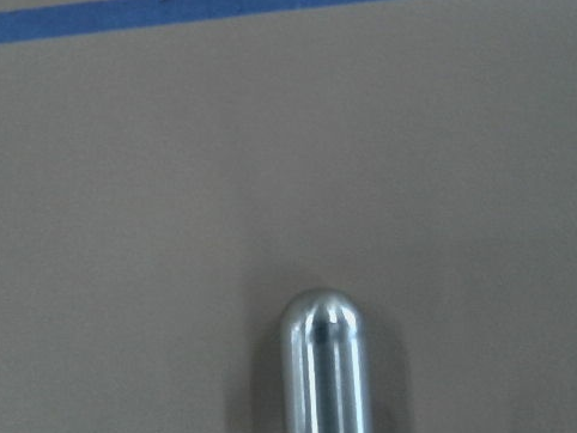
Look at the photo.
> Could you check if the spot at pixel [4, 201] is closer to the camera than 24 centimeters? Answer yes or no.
yes
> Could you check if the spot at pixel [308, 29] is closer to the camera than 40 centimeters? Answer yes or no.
yes
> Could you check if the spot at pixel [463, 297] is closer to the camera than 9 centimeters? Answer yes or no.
no
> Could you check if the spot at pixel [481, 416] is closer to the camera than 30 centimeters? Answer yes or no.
yes
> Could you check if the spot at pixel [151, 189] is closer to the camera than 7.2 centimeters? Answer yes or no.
no
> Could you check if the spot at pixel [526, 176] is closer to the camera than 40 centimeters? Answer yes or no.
yes
